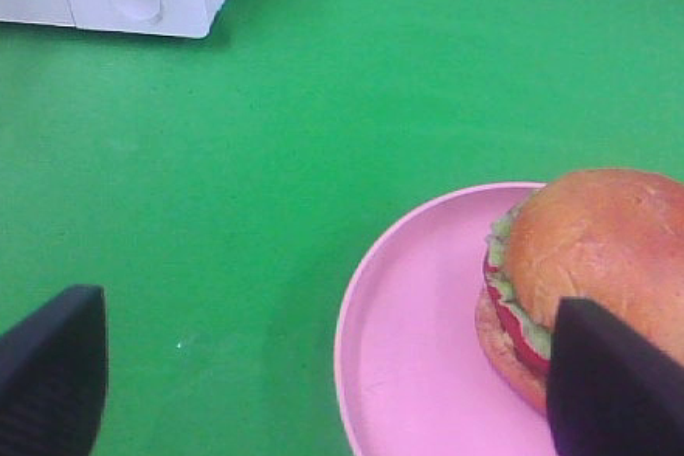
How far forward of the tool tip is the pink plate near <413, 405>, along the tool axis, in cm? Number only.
20.8
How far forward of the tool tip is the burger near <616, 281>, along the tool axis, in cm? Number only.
18.1
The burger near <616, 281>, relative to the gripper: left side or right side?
right
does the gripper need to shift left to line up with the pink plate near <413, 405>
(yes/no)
No
